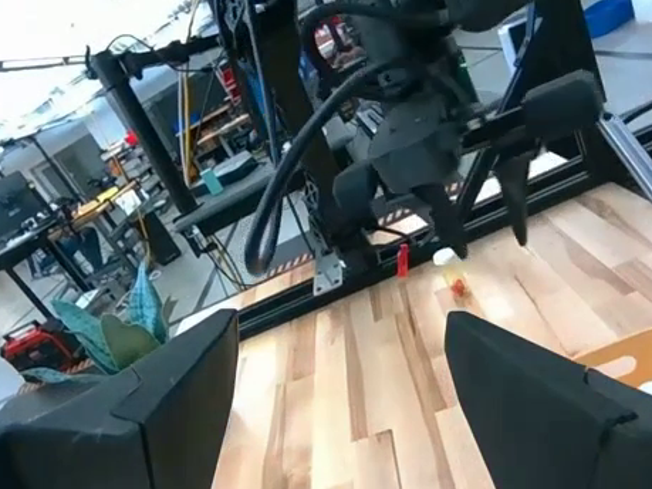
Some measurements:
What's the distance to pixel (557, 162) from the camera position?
Somewhere near 72.8 cm.
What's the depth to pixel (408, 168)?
Roughly 28.0 cm.
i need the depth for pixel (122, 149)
Around 473.9 cm.
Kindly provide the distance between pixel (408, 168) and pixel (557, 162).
Somewhere around 55.0 cm.
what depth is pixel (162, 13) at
About 455.9 cm.
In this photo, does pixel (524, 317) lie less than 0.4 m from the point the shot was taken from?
No
